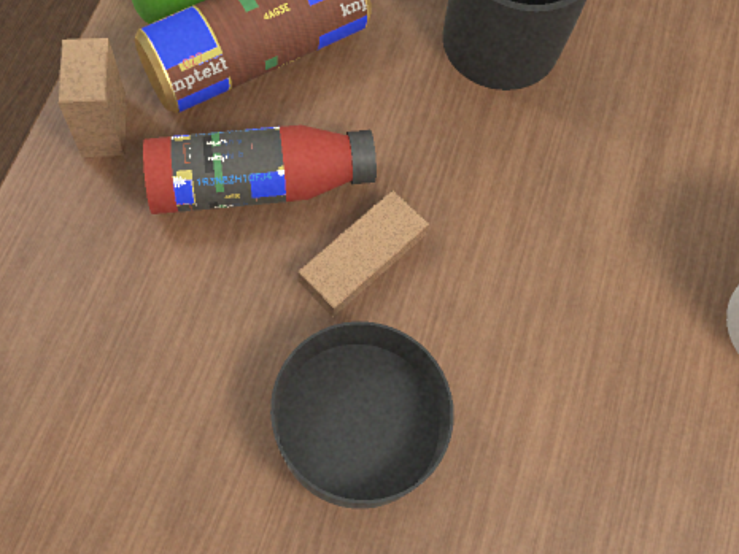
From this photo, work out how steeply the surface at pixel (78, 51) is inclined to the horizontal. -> about 0 degrees
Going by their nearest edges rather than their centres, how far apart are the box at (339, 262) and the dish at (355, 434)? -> about 0.016 m
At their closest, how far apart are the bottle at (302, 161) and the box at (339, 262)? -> about 0.010 m
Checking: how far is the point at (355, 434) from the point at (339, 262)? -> about 0.091 m
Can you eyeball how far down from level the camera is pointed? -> about 69 degrees
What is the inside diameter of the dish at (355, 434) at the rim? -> about 0.086 m
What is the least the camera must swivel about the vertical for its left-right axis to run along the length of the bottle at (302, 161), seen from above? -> about 8 degrees
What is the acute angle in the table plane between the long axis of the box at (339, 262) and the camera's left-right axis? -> about 44 degrees
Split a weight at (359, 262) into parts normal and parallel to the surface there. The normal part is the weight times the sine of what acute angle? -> about 90 degrees
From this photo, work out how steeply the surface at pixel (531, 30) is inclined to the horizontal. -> about 90 degrees
